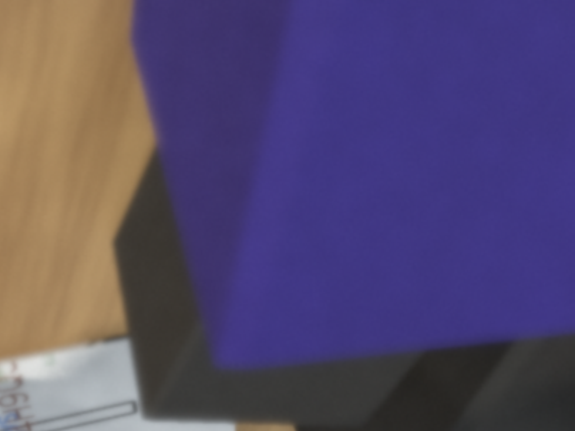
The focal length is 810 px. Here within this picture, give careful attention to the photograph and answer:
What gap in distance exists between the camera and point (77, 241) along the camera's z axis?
9.3 centimetres

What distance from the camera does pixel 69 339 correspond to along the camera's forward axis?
10.4cm

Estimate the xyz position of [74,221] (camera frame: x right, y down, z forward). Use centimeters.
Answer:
(-2.4, 0.1, 9.1)

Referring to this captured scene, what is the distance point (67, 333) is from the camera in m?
0.10

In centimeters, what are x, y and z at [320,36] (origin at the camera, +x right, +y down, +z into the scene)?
(0.1, -0.7, 3.4)

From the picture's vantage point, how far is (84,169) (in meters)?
0.09

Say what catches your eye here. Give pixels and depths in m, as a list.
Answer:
- cube (480, 84): 0.038 m

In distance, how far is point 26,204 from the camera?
0.09 meters

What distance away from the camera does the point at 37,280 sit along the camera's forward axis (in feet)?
0.31

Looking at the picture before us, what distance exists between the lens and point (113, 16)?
0.07 metres

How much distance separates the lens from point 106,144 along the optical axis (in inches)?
3.34
